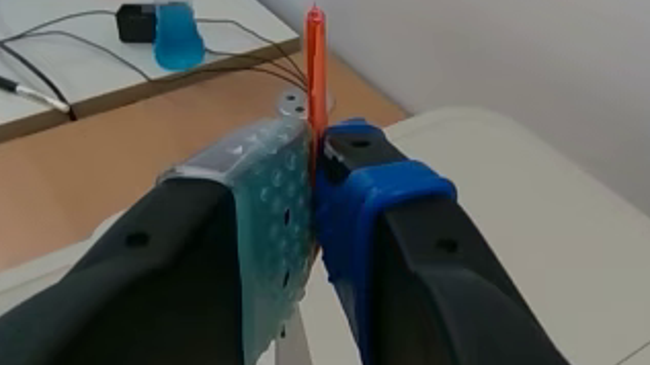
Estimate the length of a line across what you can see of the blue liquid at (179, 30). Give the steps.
True size ≈ 9.1 cm
Edges: (179, 3), (179, 68)
Size in pixels = 68 − 3 = 65 px
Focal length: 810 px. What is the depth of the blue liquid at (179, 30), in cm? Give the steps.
Distance from the camera = focal length × true size / size in pixels = 810 × 9.1 / 65 = 113.4 cm
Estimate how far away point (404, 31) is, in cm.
103.1
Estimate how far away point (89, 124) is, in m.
1.021
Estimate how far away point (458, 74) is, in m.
0.971
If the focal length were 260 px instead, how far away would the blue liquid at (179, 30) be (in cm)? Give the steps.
Distance from the camera = focal length × true size / size in pixels = 260 × 9.1 / 65 = 36.4 cm
